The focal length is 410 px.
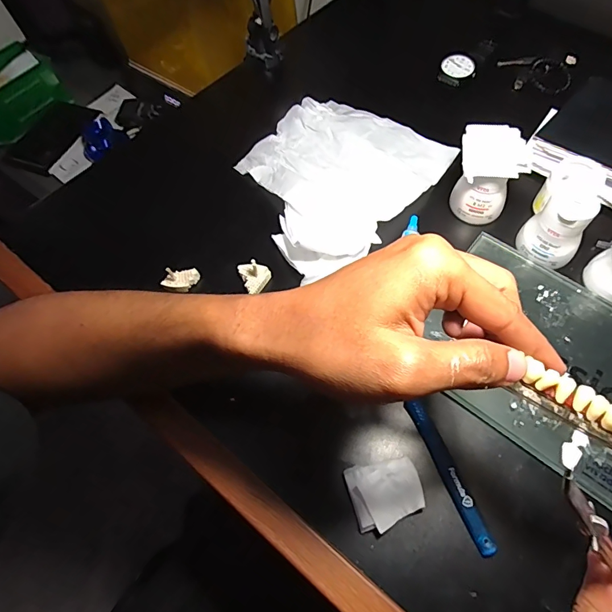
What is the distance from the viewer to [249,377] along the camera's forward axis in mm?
318

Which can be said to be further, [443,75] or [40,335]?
[443,75]

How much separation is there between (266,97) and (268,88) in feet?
0.036

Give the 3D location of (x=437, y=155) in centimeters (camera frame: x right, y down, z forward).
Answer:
(14.0, -15.9, 42.2)

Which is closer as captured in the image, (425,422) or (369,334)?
(369,334)

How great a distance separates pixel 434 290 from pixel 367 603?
0.209 m

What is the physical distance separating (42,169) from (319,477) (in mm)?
704

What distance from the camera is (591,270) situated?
13.41 inches

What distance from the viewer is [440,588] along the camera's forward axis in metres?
0.256

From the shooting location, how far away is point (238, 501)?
287 millimetres

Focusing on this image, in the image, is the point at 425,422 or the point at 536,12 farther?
the point at 536,12

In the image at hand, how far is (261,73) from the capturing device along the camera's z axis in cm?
52.7

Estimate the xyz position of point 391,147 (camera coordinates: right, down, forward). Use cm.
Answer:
(9.0, -16.5, 42.0)

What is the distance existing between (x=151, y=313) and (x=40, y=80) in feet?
2.644

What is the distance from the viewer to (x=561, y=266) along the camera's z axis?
1.142 feet

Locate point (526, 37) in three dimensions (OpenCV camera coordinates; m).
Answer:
(0.316, -0.383, 0.557)

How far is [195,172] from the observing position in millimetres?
538

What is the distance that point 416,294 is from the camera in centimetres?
16.9

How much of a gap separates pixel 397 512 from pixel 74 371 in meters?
0.223

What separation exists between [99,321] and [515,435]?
28.8 cm

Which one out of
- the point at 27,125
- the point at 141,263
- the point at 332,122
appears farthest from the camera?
the point at 27,125

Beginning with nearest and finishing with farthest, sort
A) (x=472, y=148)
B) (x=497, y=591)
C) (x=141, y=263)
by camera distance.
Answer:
(x=497, y=591) < (x=472, y=148) < (x=141, y=263)

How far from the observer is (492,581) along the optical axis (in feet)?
0.830
